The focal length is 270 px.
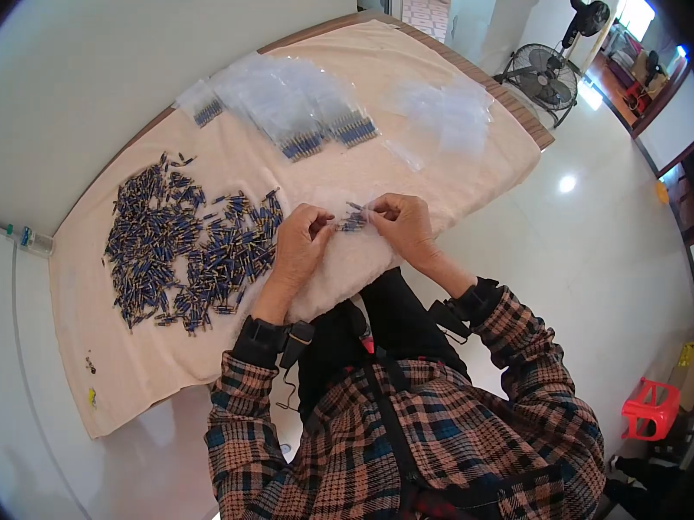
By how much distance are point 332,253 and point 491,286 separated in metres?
0.233

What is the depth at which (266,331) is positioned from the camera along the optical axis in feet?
1.082

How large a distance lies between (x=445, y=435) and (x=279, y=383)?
1366 mm

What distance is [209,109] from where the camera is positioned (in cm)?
48.5

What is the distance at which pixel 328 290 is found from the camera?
15.15 inches

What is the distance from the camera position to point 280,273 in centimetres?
34.2

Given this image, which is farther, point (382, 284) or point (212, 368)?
point (382, 284)

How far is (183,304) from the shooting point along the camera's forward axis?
392 millimetres

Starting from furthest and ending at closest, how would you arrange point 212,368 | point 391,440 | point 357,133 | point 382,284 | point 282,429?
point 282,429
point 382,284
point 357,133
point 212,368
point 391,440

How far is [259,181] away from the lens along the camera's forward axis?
0.435 meters

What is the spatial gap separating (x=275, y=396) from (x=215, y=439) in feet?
3.938

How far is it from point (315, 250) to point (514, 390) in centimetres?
32.6

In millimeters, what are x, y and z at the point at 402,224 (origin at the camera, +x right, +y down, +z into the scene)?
(73, -47, 349)

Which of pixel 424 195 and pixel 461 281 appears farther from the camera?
pixel 424 195

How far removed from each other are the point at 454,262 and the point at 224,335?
3.413ft

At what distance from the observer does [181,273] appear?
1.340 ft

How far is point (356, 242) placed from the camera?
1.292ft

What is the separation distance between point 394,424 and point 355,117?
47.7 cm

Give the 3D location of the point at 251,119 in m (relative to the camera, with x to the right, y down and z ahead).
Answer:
(-0.184, -0.277, 0.448)

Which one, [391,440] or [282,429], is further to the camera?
[282,429]

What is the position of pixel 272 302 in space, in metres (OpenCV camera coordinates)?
(-0.096, 0.055, 0.333)

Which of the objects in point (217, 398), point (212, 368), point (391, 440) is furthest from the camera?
point (212, 368)

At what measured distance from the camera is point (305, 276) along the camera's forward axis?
0.353 metres
